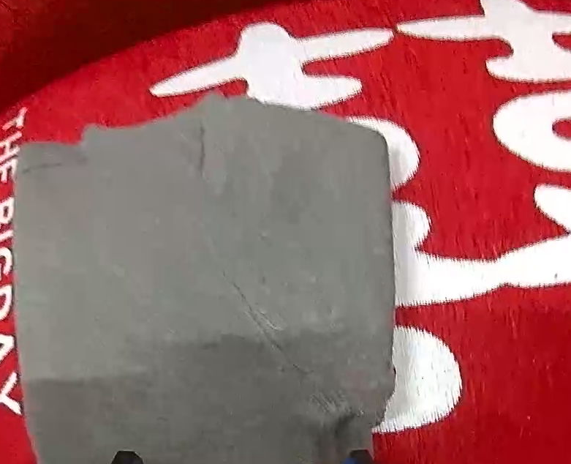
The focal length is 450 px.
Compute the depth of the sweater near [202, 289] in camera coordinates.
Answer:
Roughly 24.0 centimeters from the viewpoint.
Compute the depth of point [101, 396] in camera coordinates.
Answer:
Roughly 23.6 centimeters from the viewpoint.
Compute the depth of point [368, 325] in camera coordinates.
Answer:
Roughly 21.9 centimeters from the viewpoint.
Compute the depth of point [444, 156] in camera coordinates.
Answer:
Roughly 28.6 centimeters from the viewpoint.
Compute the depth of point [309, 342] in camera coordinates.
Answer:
Roughly 22.0 centimeters from the viewpoint.
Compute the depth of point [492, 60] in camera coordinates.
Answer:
Roughly 30.7 centimeters from the viewpoint.
